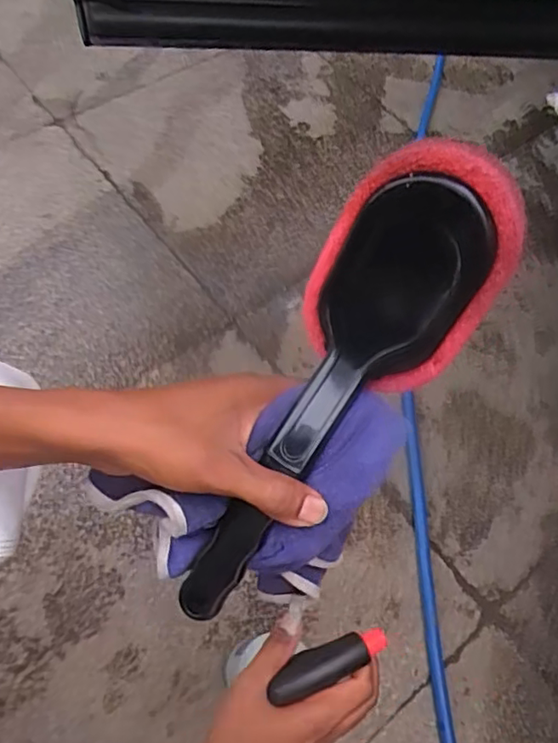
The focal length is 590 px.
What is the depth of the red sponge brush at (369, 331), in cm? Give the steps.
Opposite edges: (488, 153), (179, 604)
Physical size across the view ≈ 30.7 cm
Size in the image = √((488 - 179)² + (604 - 153)²) = 547 px
Distance from the camera = focal length × physical size / size in the image = 590 × 30.7 / 547 = 33.1 cm
